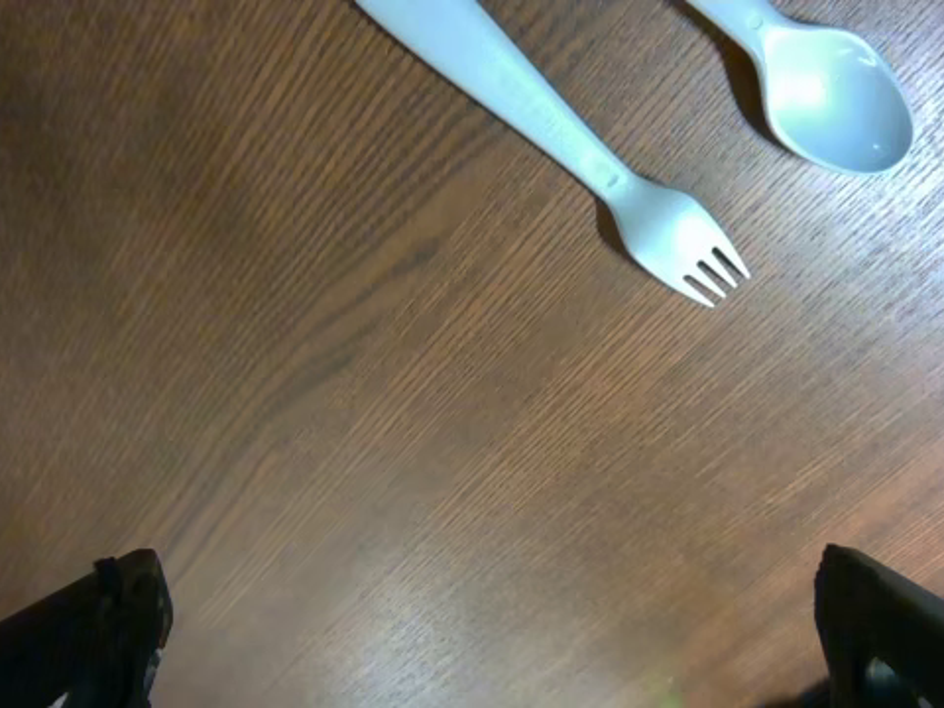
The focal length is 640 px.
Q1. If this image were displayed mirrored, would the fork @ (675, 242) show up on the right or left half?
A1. left

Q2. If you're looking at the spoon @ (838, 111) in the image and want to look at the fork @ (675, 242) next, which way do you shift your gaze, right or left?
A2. left

